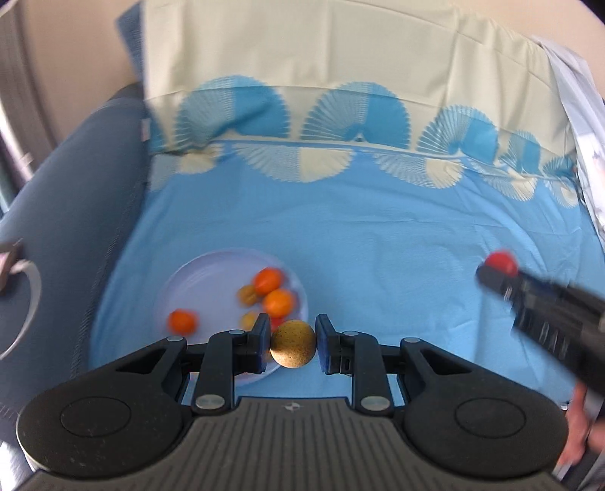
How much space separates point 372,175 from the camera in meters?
0.55

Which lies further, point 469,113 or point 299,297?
point 469,113

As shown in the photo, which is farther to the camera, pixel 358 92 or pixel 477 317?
pixel 358 92

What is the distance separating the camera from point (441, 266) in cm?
41.9

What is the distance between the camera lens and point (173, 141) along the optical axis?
0.54 meters

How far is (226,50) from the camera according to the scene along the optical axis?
0.45 m

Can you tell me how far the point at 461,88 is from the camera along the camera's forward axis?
51.7 centimetres

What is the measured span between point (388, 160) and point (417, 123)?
133 mm

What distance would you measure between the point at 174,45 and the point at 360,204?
0.50m

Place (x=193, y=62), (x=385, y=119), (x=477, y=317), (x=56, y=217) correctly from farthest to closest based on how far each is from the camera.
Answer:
(x=385, y=119), (x=193, y=62), (x=477, y=317), (x=56, y=217)

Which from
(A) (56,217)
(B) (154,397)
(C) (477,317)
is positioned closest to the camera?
(B) (154,397)

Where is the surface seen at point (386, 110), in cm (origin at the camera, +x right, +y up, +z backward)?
(21.1, 32.5, -56.3)

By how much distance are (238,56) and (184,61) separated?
0.11 m

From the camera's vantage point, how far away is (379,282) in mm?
399

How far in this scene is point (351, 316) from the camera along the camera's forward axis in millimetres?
363

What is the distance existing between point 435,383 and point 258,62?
0.59 metres

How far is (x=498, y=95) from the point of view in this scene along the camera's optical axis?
0.50 metres

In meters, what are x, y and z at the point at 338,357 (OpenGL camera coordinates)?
(0.016, -0.038, -0.096)

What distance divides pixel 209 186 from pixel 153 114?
0.710 ft

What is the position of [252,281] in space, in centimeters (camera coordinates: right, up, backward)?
(-5.8, -3.9, -37.9)

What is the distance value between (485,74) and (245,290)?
749 millimetres

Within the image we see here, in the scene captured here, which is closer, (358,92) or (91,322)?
(91,322)

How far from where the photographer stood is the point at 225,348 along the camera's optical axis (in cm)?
8.7
